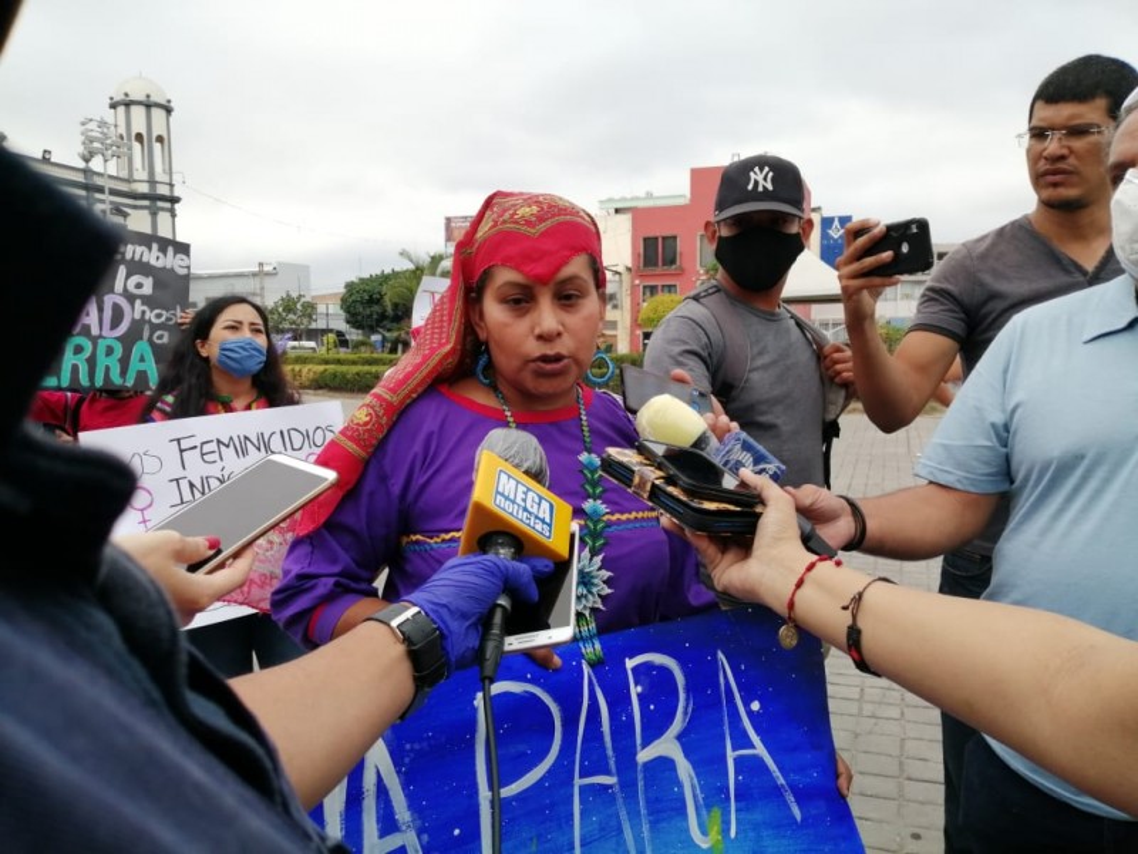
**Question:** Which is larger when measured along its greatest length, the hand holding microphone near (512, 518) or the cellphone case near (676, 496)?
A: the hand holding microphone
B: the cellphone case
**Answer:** A

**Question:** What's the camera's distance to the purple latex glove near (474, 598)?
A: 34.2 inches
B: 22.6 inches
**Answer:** A

